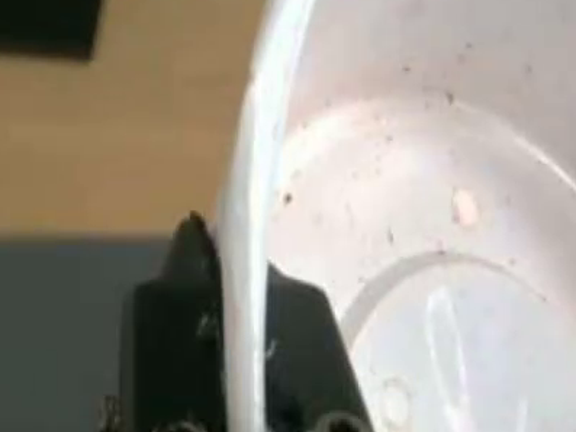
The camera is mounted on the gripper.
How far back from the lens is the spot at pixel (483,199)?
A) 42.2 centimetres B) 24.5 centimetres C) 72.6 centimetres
B) 24.5 centimetres
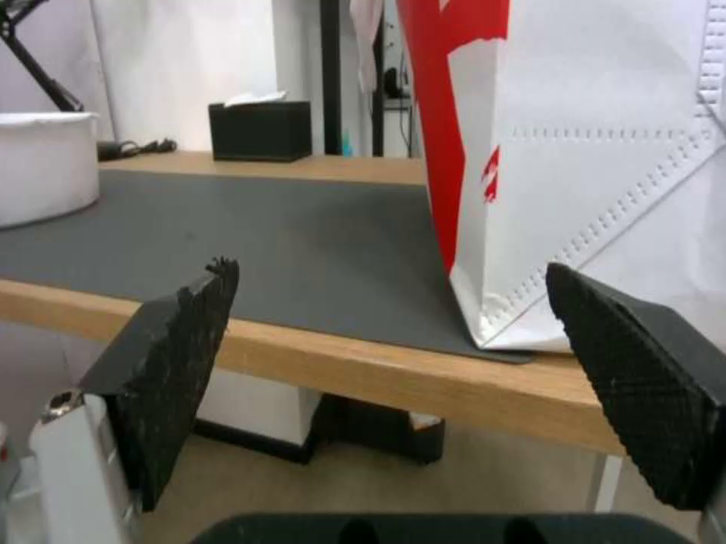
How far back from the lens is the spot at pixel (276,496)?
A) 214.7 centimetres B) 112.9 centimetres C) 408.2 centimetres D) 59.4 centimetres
B) 112.9 centimetres
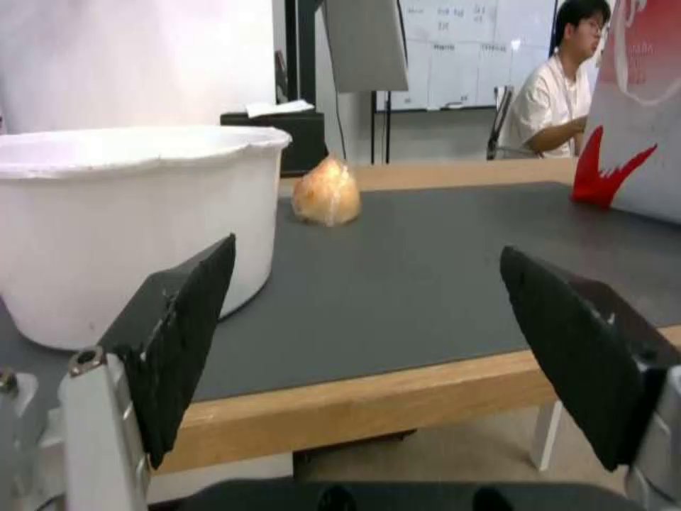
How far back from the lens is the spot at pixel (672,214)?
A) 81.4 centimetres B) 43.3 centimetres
B) 43.3 centimetres
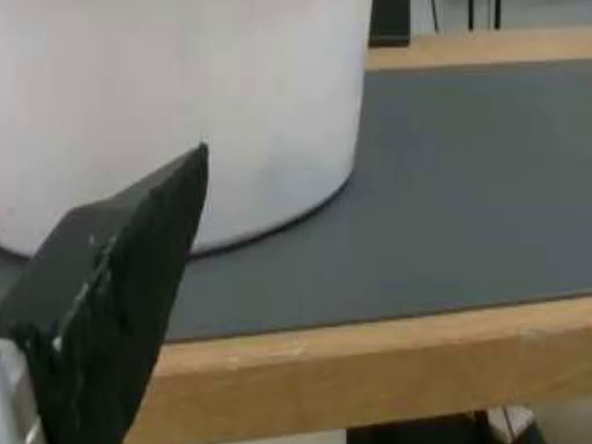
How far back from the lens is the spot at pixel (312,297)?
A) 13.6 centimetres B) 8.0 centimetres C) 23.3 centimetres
C) 23.3 centimetres
